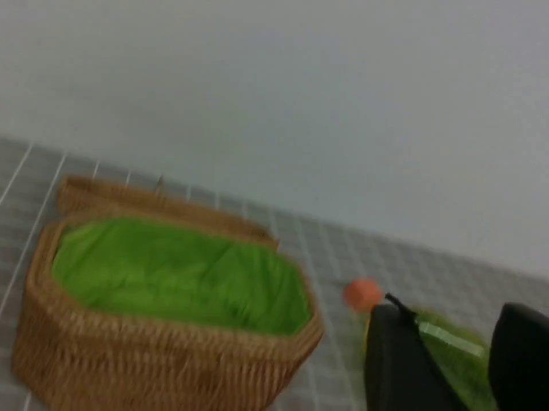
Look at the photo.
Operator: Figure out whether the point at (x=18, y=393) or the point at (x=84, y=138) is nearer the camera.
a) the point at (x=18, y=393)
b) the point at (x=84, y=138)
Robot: a
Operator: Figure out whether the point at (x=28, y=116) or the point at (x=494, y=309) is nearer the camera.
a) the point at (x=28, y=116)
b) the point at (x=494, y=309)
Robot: a
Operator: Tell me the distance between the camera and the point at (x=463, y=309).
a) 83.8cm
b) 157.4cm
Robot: a
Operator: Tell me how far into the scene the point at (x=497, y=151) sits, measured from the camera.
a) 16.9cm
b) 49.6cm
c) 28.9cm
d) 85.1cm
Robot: d
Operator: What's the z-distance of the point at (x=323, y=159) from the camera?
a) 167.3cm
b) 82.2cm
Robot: b
